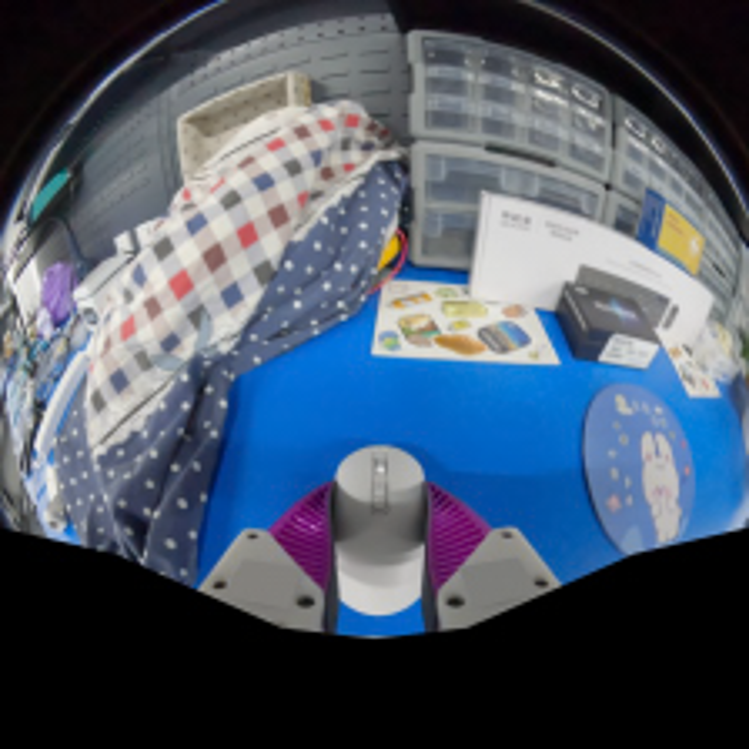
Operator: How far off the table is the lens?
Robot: 20.9 centimetres.
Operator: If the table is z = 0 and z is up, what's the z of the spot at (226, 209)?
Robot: 15.9 centimetres.
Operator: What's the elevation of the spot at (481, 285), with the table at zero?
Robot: 2.6 centimetres.
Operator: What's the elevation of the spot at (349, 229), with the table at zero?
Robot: 10.0 centimetres.
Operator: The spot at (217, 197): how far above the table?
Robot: 17.1 centimetres.
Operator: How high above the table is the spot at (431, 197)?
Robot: 11.6 centimetres.
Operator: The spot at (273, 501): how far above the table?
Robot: 0.0 centimetres.
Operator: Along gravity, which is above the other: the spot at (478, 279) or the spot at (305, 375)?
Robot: The spot at (478, 279).
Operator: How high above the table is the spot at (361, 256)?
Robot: 7.6 centimetres.
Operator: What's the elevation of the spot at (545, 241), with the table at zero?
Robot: 10.0 centimetres.
